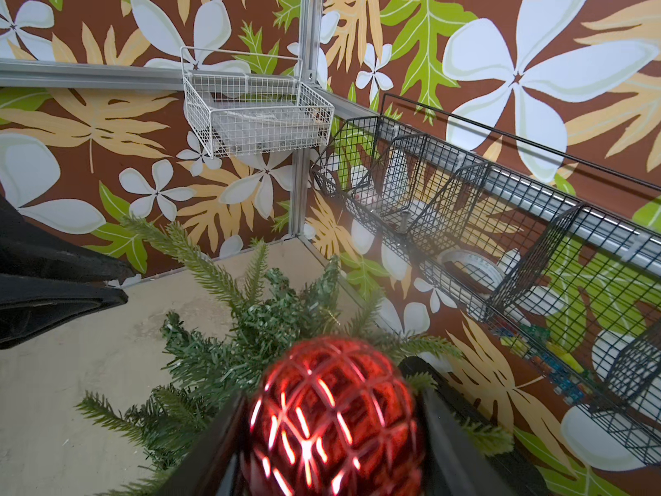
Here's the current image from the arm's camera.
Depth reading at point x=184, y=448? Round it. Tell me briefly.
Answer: Roughly 20 centimeters from the viewpoint.
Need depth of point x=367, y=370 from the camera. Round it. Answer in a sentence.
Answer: That's 8 centimeters.
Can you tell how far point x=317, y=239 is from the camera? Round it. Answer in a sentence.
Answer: The camera is 87 centimeters from point x=317, y=239.
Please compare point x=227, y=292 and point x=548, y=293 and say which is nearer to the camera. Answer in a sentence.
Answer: It's point x=227, y=292.
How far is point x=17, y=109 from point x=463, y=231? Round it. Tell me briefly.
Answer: ~74 centimeters
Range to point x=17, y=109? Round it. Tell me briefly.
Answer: Looks like 44 centimeters.
